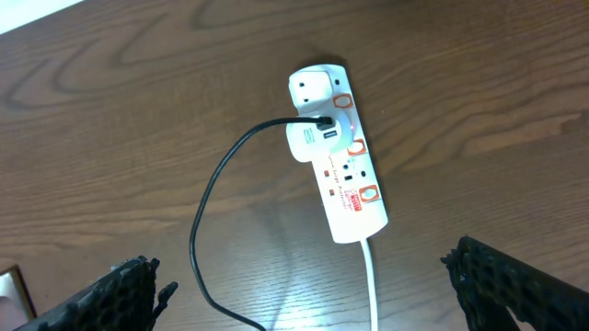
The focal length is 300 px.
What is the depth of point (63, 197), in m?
0.440
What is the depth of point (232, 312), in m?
0.389
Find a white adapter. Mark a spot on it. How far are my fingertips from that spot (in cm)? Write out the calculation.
Where the fingertips would meet: at (291, 273), depth ~ 9.5 cm
White adapter: at (329, 146), depth ~ 30.9 cm
Ahead = object depth - fingertip depth = 30.9 - 9.5 = 21.4 cm
Right of the fingertips ~ 4.0 cm
Down from the fingertips ~ -5.3 cm
Distance = sqrt(ahead**2 + right**2 + down**2) = sqrt(21.4**2 + 4.0**2 + (-5.3)**2) = 22.4 cm
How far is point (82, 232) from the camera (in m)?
0.433
